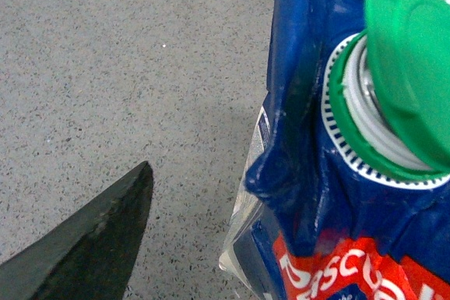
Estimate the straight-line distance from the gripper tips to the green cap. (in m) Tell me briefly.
approx 0.063m
